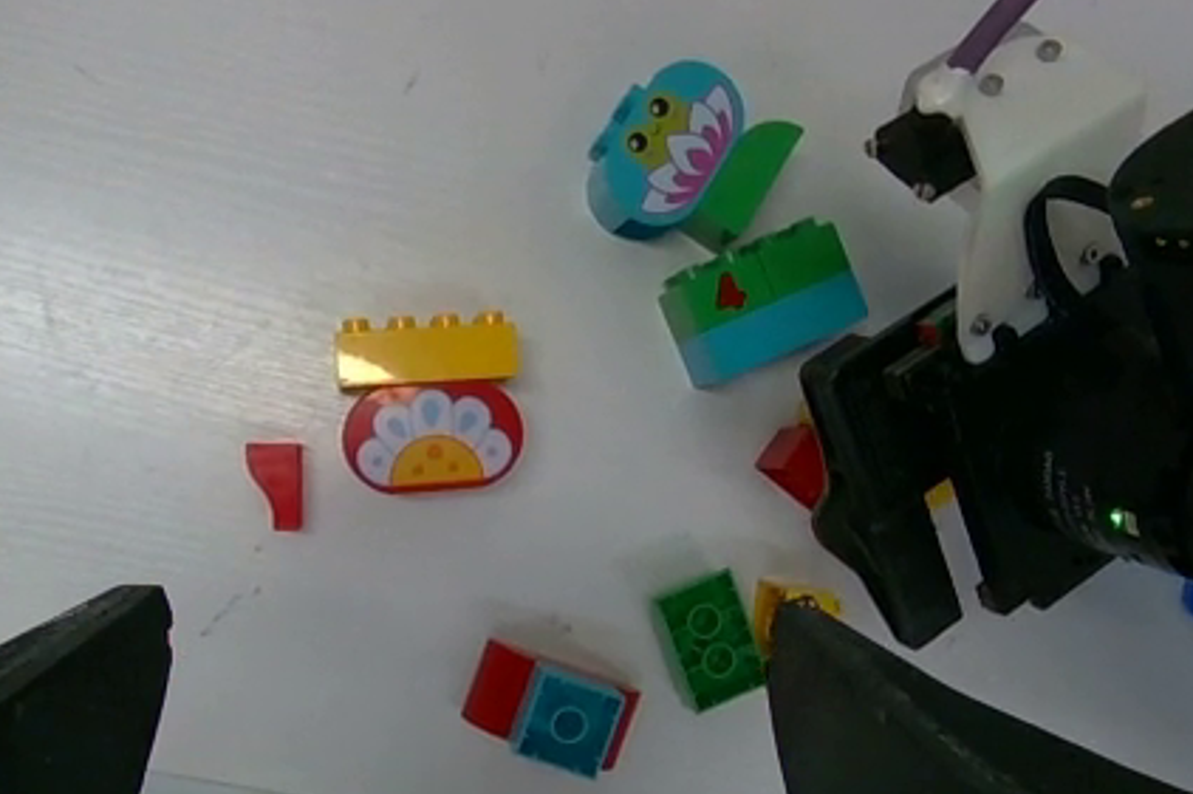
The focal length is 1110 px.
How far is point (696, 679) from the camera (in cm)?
41.8
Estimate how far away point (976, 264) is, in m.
0.29
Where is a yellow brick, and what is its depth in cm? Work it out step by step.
Pixel: (439, 351)
Edges: (336, 355), (517, 344)
Apparent size = √((517 - 336)² + (355 - 344)²) = 181 px
Real size ≈ 6.3 cm
Distance = focal length × real size / apparent size = 1110 × 6.3 / 181 = 38.6 cm
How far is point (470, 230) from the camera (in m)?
0.42
